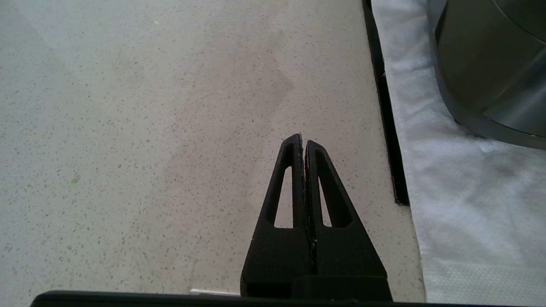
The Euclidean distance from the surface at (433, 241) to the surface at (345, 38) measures 0.33 metres.
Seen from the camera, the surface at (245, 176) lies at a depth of 0.32 metres.
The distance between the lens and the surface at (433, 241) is 0.28 metres.
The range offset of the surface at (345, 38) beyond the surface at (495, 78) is 0.20 metres.
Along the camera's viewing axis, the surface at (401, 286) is 0.26 metres out.
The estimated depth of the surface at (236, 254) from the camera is 0.27 metres.
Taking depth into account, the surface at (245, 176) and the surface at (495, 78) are 0.26 metres apart.
